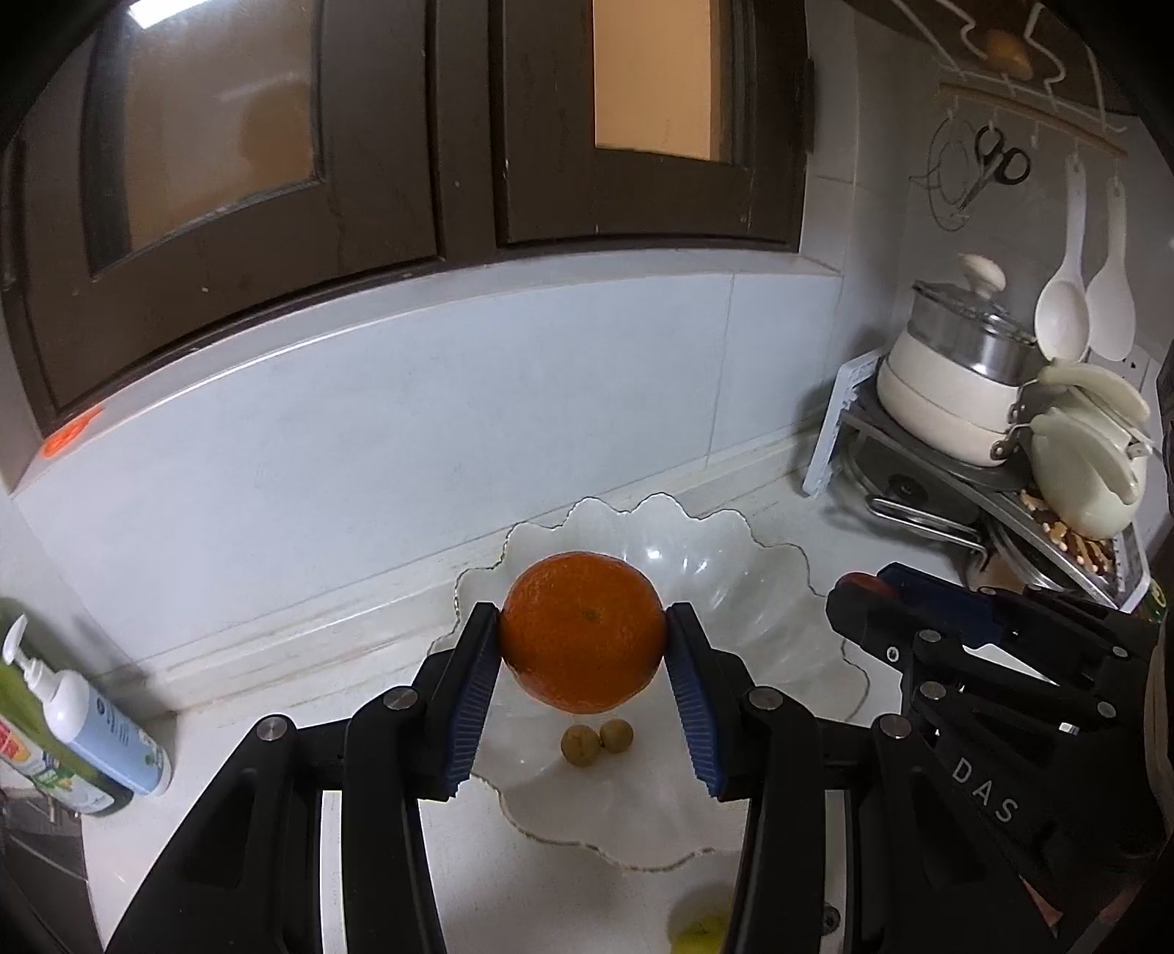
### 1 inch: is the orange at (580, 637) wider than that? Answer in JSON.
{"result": true}

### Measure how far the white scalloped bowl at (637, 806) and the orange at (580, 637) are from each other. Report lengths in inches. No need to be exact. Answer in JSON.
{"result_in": 8}

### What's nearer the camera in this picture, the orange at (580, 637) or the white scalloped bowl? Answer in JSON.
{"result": "orange"}

